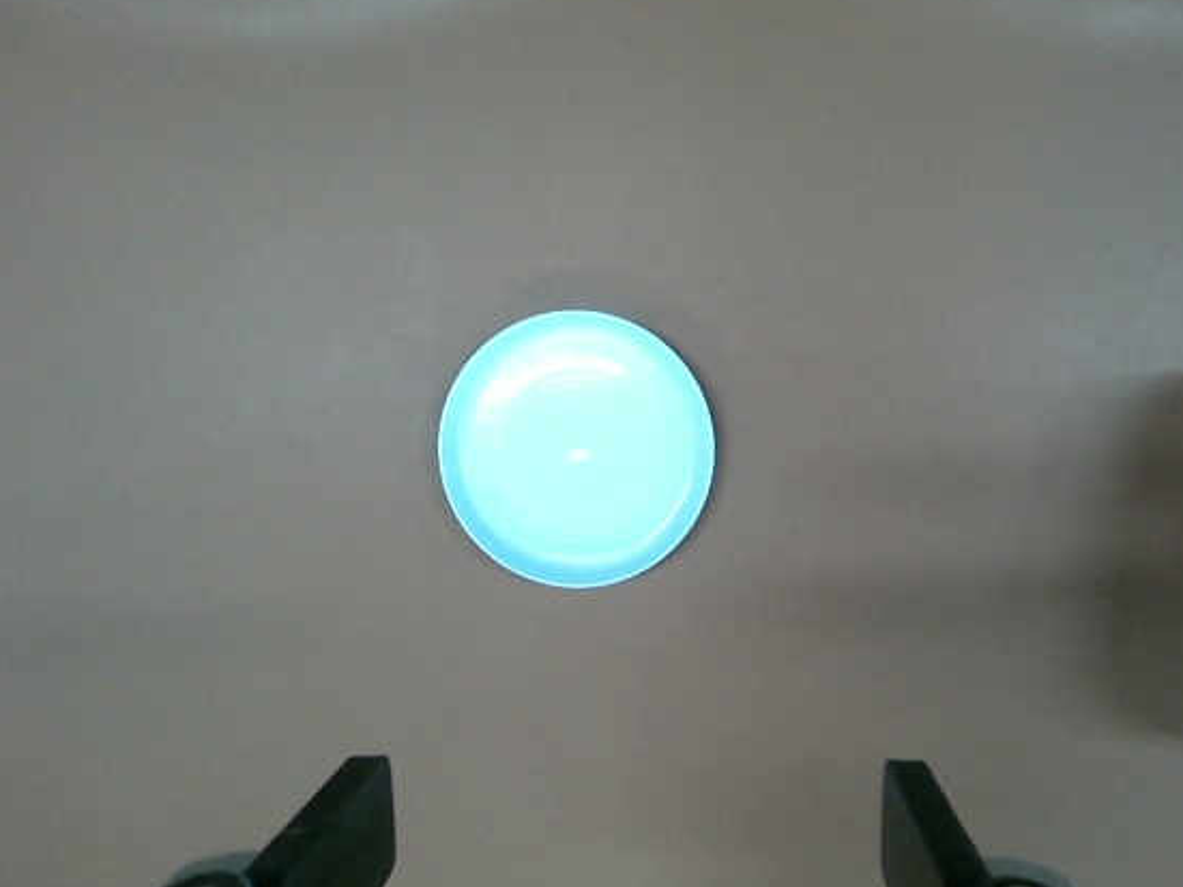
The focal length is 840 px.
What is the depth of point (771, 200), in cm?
55.6
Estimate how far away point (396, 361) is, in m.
0.575
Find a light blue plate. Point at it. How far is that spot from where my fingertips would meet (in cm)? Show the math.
Where the fingertips would meet: pixel (637, 807), depth ≈ 16.4 cm
Light blue plate: pixel (576, 428), depth ≈ 57.2 cm
Forward = object depth - fingertip depth = 57.2 - 16.4 = 40.8 cm
Right of the fingertips ≈ -6.7 cm
Down from the fingertips ≈ -10.6 cm
Distance = √(forward² + right² + down²) = √(40.8² + (-6.7)² + (-10.6)²) = 42.7 cm
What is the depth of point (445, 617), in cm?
59.2
